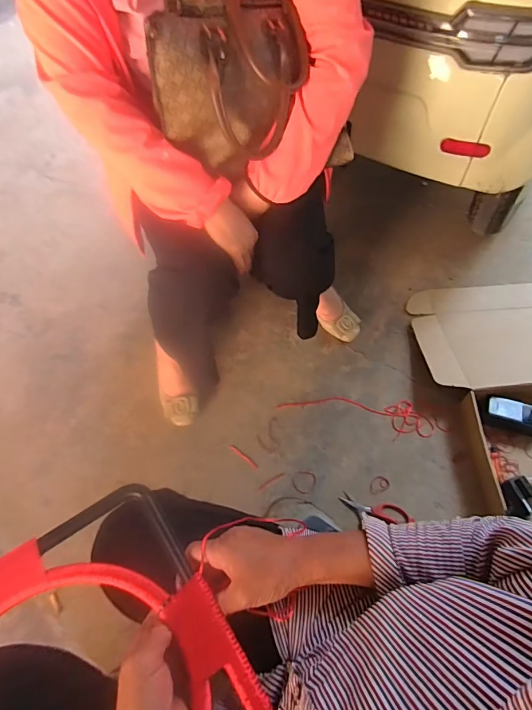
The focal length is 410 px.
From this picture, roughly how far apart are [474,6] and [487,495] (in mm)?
888

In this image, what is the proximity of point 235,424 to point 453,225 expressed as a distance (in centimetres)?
78.1

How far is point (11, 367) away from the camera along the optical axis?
1.086 metres

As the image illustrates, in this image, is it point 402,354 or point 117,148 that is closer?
point 117,148

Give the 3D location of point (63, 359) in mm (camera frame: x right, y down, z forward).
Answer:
(-514, 14, 1092)

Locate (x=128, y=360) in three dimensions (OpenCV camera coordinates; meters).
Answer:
(-0.351, 0.015, 1.093)

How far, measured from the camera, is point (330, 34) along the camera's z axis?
0.562 m

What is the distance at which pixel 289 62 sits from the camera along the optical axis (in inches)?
22.77

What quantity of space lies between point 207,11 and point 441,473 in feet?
2.884

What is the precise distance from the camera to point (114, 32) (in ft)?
1.835

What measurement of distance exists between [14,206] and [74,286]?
1.291 feet

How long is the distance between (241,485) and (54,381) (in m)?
0.550

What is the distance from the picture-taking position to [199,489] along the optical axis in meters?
0.891

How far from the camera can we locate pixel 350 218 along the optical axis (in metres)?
1.062

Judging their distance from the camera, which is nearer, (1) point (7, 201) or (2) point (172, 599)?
(2) point (172, 599)

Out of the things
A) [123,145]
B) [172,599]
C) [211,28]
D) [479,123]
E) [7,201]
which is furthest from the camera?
[7,201]

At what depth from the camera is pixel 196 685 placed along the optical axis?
400 millimetres

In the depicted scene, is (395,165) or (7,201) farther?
(7,201)

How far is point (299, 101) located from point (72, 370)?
832 mm

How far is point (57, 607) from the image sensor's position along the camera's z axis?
2.696 ft

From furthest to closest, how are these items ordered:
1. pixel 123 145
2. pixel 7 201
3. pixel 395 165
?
pixel 7 201 → pixel 395 165 → pixel 123 145

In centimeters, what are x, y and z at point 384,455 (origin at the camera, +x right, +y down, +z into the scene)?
(26.3, 22.0, 88.5)

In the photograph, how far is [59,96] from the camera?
22.38 inches
